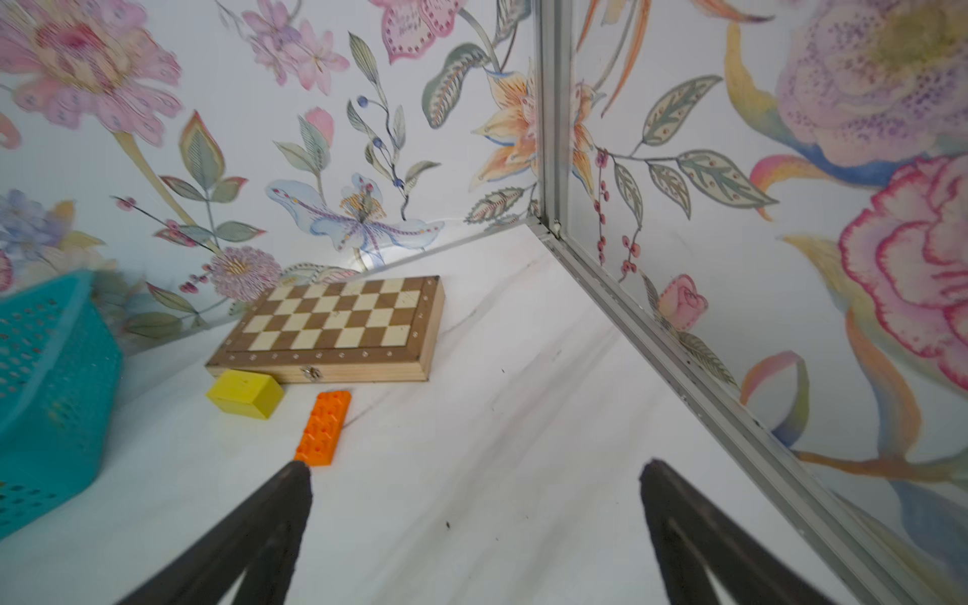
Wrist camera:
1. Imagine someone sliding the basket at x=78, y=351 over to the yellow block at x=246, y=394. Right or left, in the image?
right
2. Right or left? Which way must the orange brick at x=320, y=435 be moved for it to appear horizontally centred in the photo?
right
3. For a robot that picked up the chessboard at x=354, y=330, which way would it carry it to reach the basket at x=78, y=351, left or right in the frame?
left
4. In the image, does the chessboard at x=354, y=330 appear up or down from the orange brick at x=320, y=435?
up
